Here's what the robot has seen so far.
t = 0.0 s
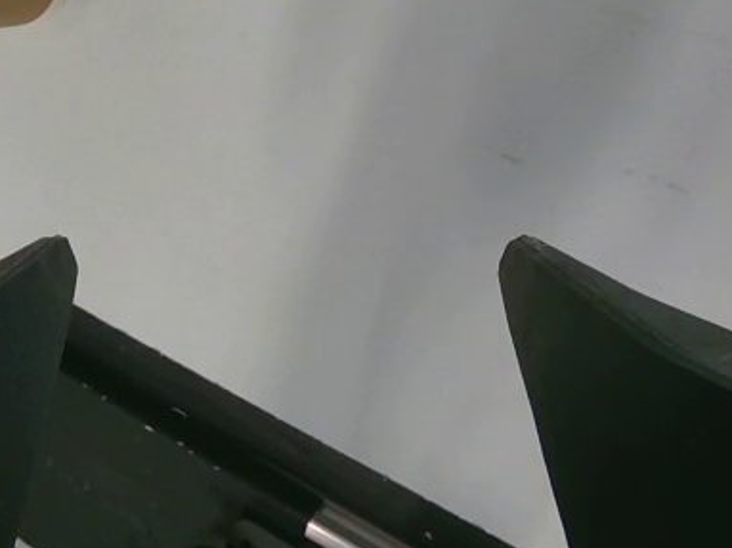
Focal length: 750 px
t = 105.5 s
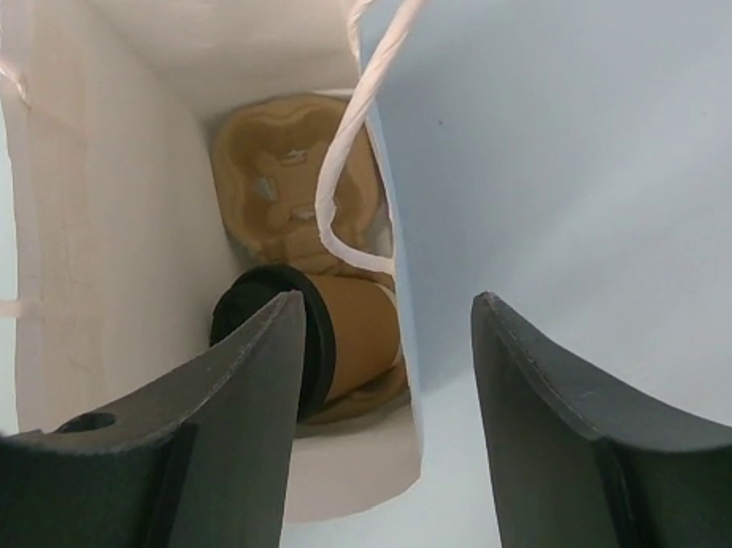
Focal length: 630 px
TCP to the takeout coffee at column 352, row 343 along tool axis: 8 centimeters.
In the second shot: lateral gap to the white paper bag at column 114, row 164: Left by 12 centimeters.
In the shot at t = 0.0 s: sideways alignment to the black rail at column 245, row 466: Left by 2 centimeters.
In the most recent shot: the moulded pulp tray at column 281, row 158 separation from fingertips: 31 centimeters.
